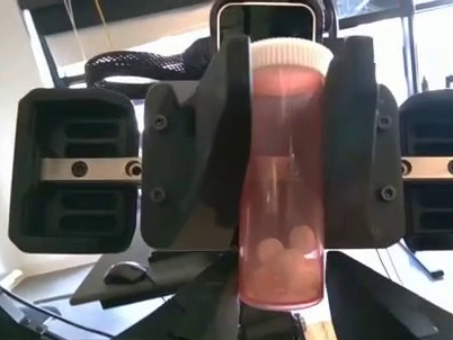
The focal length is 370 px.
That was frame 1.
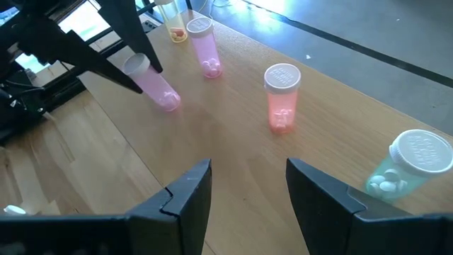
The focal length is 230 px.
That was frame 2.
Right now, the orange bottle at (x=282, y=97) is 0.079 m from the gripper tips.
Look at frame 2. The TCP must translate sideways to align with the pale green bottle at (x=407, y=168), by 0.082 m right.
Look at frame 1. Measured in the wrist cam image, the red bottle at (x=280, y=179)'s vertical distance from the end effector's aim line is 0.026 m up.
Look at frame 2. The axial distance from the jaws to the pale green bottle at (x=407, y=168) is 0.009 m.
